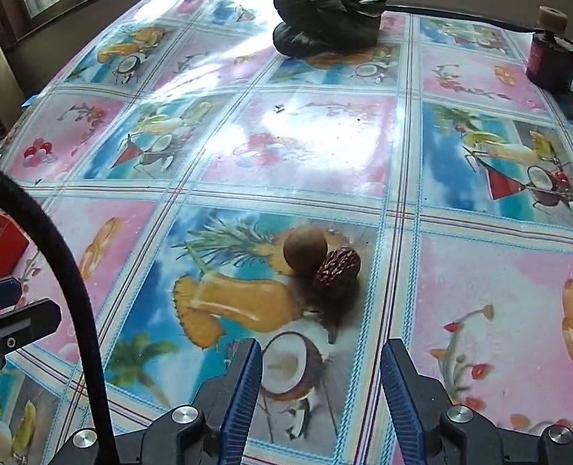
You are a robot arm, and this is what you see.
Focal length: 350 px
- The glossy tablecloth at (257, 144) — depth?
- 25.6 cm.
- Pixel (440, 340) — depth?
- 14.4 cm.
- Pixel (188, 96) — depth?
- 33.7 cm.
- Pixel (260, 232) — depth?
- 20.2 cm.
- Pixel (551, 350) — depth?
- 12.5 cm.
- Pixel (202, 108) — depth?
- 30.9 cm.
